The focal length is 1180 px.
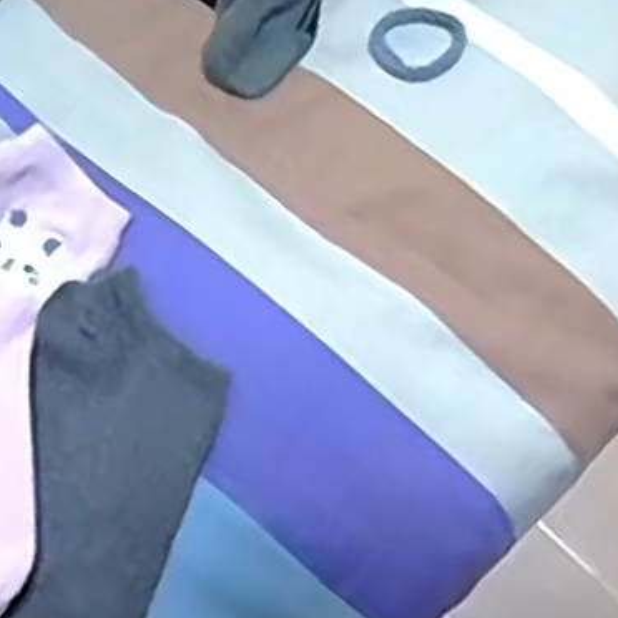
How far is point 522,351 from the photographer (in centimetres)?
50.1

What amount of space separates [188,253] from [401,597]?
6.53 inches

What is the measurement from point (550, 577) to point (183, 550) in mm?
642

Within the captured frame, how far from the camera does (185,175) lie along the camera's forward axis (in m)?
0.504

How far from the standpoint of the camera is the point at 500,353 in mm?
499

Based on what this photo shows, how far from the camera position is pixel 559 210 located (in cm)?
51.2

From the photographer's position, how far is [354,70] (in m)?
0.516

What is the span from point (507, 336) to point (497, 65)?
0.119 m

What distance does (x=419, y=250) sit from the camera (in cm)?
50.0

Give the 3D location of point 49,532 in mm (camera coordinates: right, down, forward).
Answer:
(-101, 87, 452)

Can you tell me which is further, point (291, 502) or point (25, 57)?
point (25, 57)

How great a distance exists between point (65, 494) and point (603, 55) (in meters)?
0.298

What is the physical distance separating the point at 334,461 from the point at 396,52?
0.179 m

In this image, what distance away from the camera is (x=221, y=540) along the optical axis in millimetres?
462

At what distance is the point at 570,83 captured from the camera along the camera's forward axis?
52.3 cm

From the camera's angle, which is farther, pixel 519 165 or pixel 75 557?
pixel 519 165

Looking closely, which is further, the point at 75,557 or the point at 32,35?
the point at 32,35

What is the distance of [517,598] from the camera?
1021 mm

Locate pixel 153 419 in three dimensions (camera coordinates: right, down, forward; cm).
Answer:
(-6.2, 4.4, 47.0)

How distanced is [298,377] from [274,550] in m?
0.070

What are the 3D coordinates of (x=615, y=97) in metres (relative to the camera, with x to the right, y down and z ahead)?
(0.134, -0.093, 0.525)
